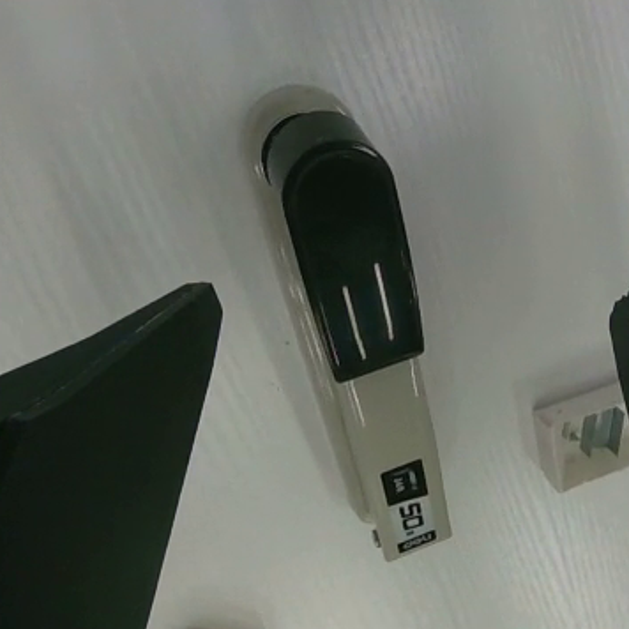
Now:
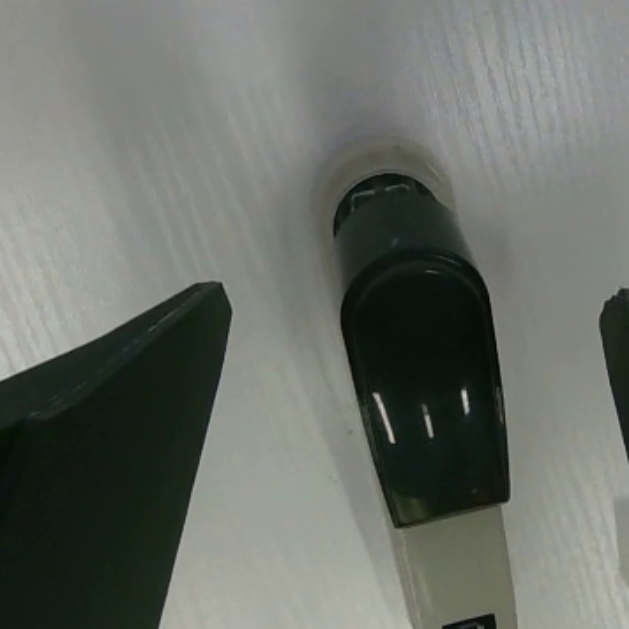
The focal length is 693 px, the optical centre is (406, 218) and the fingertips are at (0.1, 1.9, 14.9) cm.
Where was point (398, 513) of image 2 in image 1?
[336, 362]
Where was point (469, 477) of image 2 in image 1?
[391, 331]
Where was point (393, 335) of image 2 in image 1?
[325, 211]
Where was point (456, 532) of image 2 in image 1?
[385, 384]
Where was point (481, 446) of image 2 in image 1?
[399, 304]
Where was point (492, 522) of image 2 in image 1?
[412, 373]
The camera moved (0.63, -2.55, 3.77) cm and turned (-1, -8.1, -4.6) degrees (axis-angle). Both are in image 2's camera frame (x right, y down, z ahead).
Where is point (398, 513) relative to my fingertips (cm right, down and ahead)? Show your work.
Same point in image 1: (336, 362)
Lens distortion: small
Corrected for the turn = (336, 362) rotated by (1, 8.1, 4.6) degrees = (423, 347)
Parallax in y = 347 − 513 = -166 px
Pixels from centre = 347 − 218 = 129 px
Depth = (focal length × move down − pixels from centre × move ahead) ÷ parallax = (693 × (-2.55) − 129 × 3.77) ÷ (-166) = (-1767.15 − 486.33) ÷ (-166) = -2253.48 ÷ (-166) = 13.6 cm
Right of the camera = (x − centre x) × depth ÷ focal length = (398 − 406) × 13.6 ÷ 693 = -0.2 cm
Down from the camera = (y − centre y) × depth ÷ focal length = (513 − 218) × 13.6 ÷ 693 = 5.8 cm
Offset = (right, down, depth) − fingertips = (-0.2, 5.8, 13.6) − (0.1, 1.9, 14.9) = (-0.3, 3.9, -1.3) cm
Between the fingers? maybe
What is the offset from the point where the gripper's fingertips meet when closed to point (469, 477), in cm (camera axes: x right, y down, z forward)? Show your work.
Same point in image 1: (391, 331)
Lens distortion: small
Corrected for the turn = (391, 331) rotated by (1, 8.1, 4.6) degrees = (481, 322)
Parallax in y = 322 − 477 = -155 px
Pixels from centre = 322 − 218 = 104 px
Depth = (focal length × move down − pixels from centre × move ahead) ÷ parallax = (693 × (-2.55) − 104 × 3.77) ÷ (-155) = (-1767.15 − 392.08) ÷ (-155) = -2159.23 ÷ (-155) = 13.9 cm
Right of the camera = (x − centre x) × depth ÷ focal length = (469 − 406) × 13.9 ÷ 693 = 1.3 cm
Down from the camera = (y − centre y) × depth ÷ focal length = (477 − 218) × 13.9 ÷ 693 = 5.2 cm
Offset = (right, down, depth) − fingertips = (1.3, 5.2, 13.9) − (0.1, 1.9, 14.9) = (1.2, 3.3, -1.0) cm
Between the fingers? maybe
